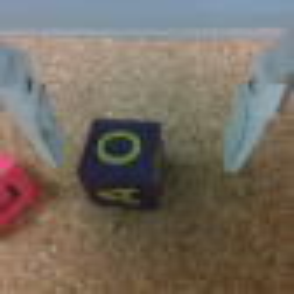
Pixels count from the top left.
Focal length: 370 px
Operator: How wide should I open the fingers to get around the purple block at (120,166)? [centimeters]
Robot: Approximately 3.8 centimeters.
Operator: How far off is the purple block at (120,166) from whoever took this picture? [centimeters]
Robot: It's about 17.1 centimeters away.
